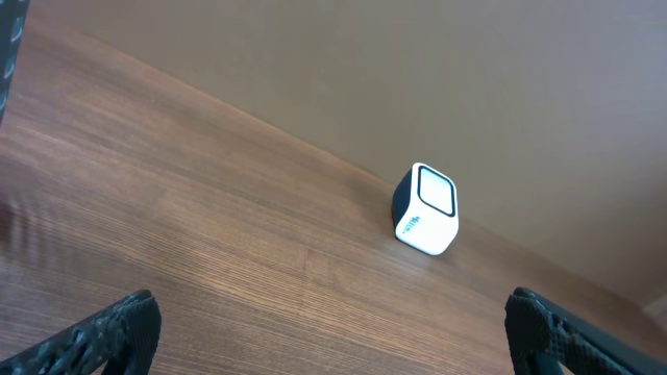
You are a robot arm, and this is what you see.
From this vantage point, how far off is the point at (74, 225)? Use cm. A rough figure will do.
about 27 centimetres

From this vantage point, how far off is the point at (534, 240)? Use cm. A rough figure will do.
about 75 centimetres

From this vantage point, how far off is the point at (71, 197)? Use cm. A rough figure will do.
about 29 centimetres

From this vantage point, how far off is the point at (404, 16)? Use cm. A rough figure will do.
about 52 centimetres

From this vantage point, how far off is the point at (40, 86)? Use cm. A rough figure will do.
about 37 centimetres

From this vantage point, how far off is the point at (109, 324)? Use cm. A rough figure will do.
about 7 centimetres

